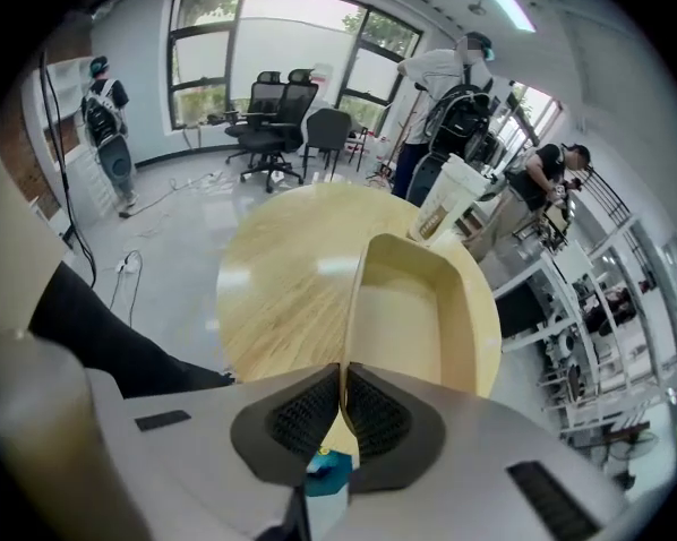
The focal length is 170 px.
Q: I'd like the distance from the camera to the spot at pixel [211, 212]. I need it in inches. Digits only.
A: 51.1
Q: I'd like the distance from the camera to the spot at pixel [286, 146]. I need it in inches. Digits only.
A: 55.6
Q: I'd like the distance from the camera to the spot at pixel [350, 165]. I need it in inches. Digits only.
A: 98.1
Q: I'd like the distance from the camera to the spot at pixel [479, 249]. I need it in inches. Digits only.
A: 57.3
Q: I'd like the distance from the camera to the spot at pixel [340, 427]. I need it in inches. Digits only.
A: 6.0
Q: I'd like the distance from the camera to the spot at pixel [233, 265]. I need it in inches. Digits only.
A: 9.6
